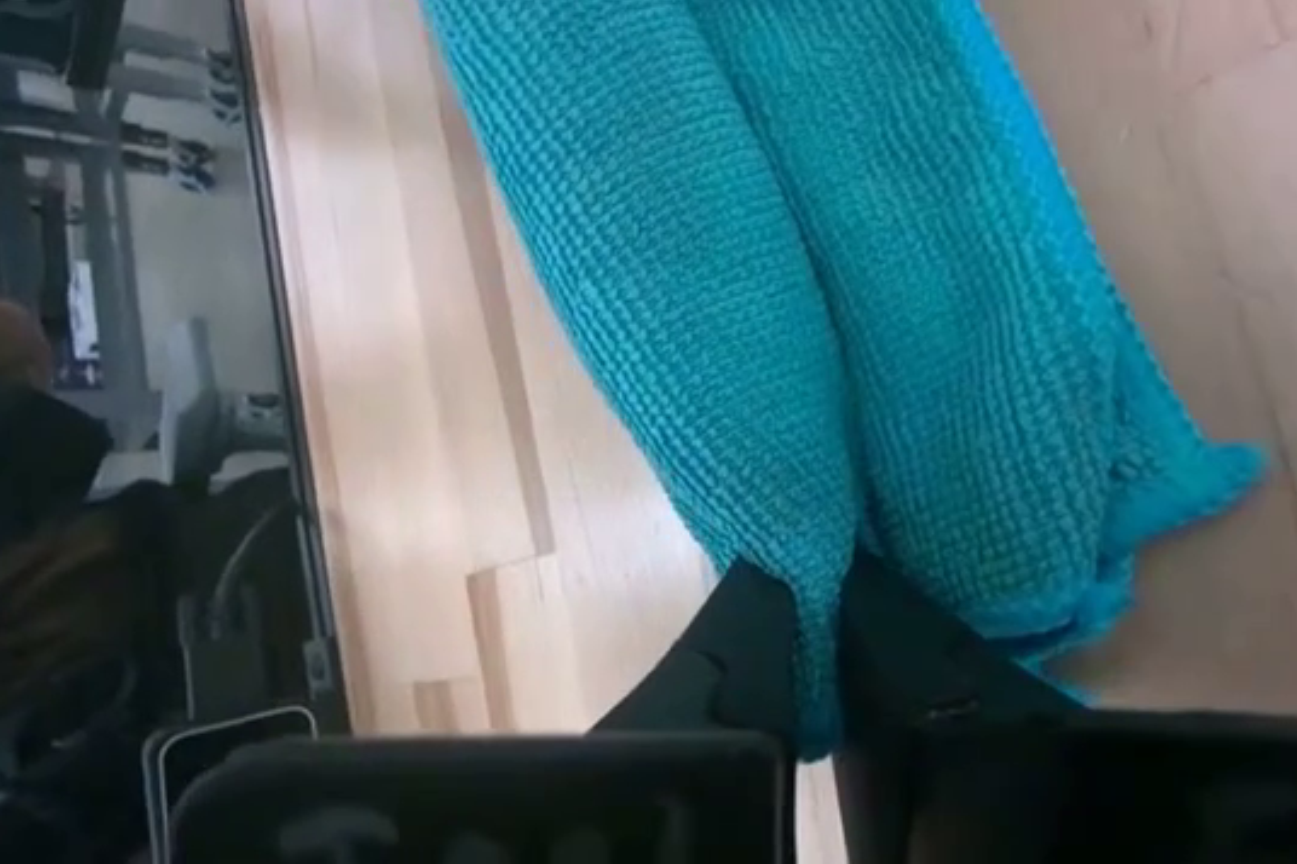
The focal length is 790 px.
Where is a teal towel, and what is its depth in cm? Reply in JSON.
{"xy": [845, 318], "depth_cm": 11.2}
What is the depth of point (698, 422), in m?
0.100
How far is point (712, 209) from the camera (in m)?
0.107
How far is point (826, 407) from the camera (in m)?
0.105
